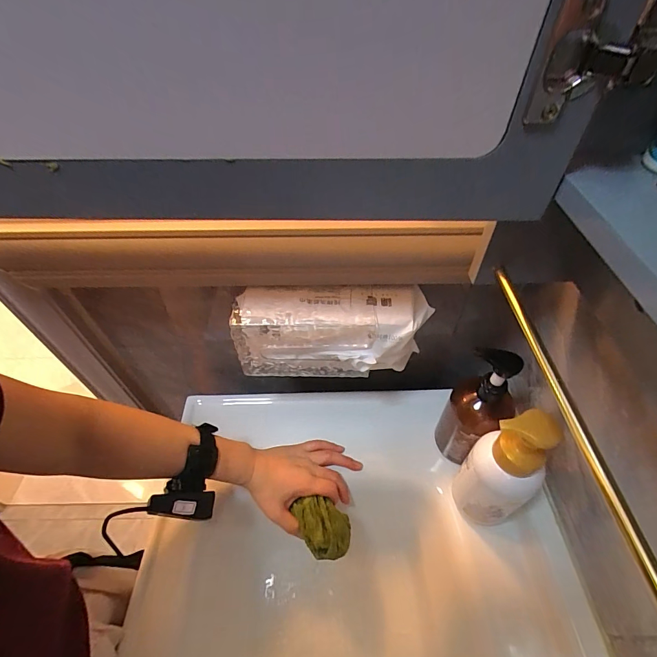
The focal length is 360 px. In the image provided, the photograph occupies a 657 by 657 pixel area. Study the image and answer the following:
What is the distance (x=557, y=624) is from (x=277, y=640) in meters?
0.369

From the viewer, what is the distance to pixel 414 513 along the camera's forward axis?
0.514 meters

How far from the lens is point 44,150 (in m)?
0.252

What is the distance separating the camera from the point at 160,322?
554mm

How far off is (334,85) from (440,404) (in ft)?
1.627

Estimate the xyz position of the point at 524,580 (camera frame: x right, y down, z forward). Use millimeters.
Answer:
(233, 300, 430)

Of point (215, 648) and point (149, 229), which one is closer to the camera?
point (149, 229)

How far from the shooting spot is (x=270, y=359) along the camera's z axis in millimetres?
466

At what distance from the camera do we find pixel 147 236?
0.406 metres

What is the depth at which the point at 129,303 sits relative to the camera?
520mm

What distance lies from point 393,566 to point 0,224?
2.146 ft

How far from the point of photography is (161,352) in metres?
0.607

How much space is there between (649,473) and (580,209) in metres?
0.238

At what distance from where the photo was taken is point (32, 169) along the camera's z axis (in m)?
0.265

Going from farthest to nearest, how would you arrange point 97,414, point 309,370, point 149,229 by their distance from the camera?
point 309,370
point 149,229
point 97,414

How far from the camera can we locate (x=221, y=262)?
42.5 cm

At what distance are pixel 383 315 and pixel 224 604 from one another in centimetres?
50.4

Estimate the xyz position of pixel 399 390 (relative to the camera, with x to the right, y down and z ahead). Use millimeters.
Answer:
(116, 103, 593)

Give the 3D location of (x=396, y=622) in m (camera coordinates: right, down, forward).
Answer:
(0.092, 0.396, 0.485)

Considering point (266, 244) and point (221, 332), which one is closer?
point (266, 244)

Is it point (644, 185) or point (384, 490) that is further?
point (384, 490)

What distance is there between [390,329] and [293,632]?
1.518ft

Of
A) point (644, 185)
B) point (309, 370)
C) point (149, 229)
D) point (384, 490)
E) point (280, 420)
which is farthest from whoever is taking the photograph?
point (280, 420)
